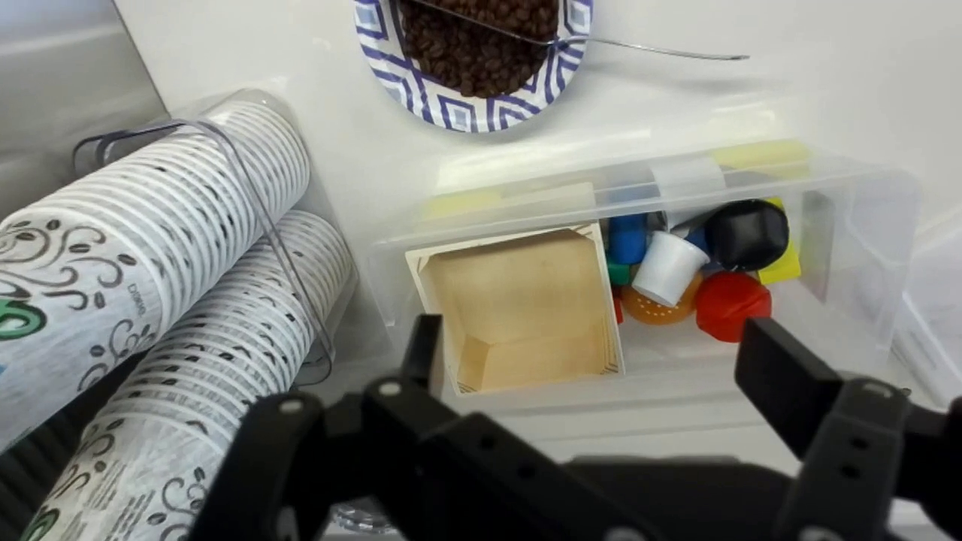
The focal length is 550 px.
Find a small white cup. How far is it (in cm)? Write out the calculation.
Pixel: (676, 258)
Opposite edges: (654, 301), (685, 239)
Size in the image = √((685 - 654)² + (301 - 239)²) = 69 px
True size ≈ 5.2 cm
Depth = focal length · true size / size in the image = 550 · 5.2 / 69 = 41.4 cm
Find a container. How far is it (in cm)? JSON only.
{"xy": [850, 200], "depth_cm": 36.5}
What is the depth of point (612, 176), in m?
0.40
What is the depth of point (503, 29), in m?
0.36
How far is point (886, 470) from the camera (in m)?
0.09
